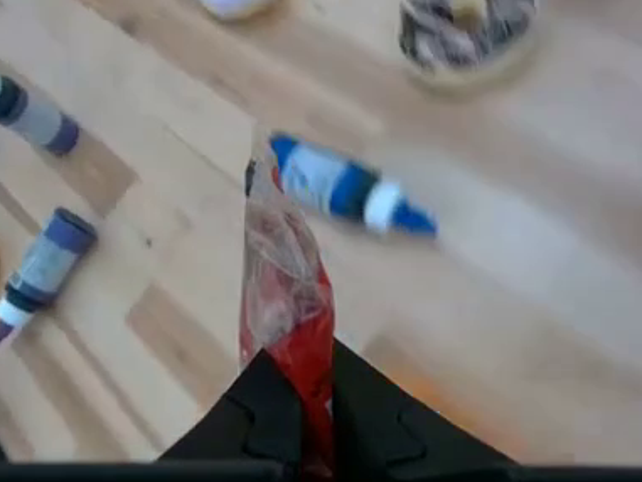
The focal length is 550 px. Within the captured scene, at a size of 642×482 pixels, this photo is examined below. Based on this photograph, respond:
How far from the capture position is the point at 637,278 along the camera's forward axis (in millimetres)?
300

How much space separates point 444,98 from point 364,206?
0.310 ft

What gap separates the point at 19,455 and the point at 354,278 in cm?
28.8

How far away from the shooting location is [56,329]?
0.41 metres

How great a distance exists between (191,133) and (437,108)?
0.18m

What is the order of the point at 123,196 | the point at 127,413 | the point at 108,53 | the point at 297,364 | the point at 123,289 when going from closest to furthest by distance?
the point at 297,364, the point at 127,413, the point at 123,289, the point at 123,196, the point at 108,53

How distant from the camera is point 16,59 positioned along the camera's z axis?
517mm

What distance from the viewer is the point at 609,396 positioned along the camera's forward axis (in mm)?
287

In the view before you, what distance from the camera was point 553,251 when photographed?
31.6 centimetres

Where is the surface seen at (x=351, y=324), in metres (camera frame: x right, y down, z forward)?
(0.017, 0.051, 0.337)

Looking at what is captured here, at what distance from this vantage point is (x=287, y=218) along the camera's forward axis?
102 millimetres

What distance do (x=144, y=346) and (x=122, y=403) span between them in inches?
1.70

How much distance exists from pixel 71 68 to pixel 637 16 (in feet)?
1.43

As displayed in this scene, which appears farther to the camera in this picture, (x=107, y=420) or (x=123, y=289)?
(x=123, y=289)

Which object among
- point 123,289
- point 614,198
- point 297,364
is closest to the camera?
point 297,364

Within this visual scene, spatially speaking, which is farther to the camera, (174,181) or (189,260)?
(174,181)

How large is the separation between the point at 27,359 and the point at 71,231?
113 millimetres

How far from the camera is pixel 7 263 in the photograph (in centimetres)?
44.3

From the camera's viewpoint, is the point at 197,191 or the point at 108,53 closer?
the point at 197,191

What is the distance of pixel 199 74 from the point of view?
0.43 metres

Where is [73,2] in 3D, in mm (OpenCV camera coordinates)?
(-242, -233, 512)

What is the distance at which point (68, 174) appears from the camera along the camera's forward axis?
45.0cm

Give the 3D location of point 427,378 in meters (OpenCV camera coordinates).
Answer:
(0.059, 0.078, 0.315)
